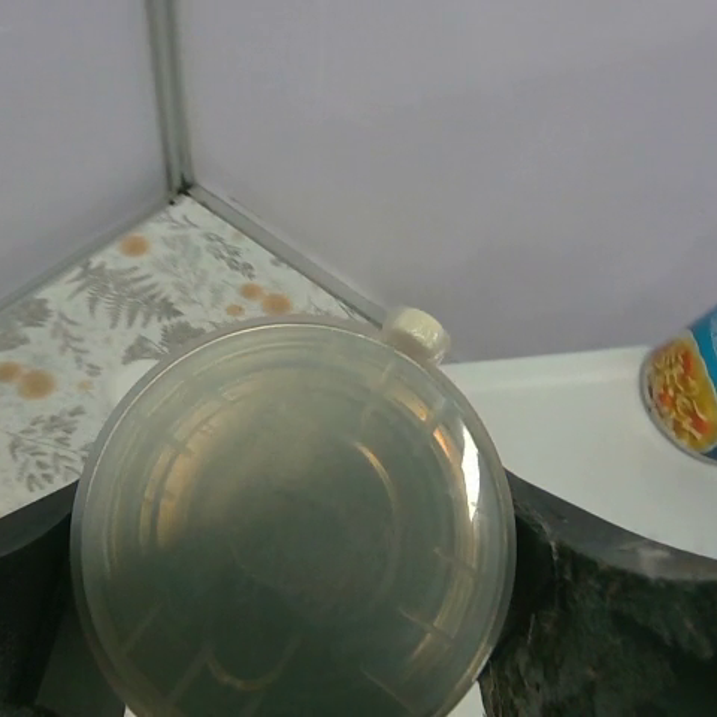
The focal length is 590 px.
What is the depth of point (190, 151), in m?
0.848
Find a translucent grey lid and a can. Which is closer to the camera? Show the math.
Translucent grey lid: pixel (293, 519), depth ≈ 8.3 cm
Can: pixel (708, 381), depth ≈ 30.3 cm
Compare the depths: 8.3 < 30.3
Closer: translucent grey lid
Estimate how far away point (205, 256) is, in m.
0.797
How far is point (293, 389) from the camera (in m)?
0.088
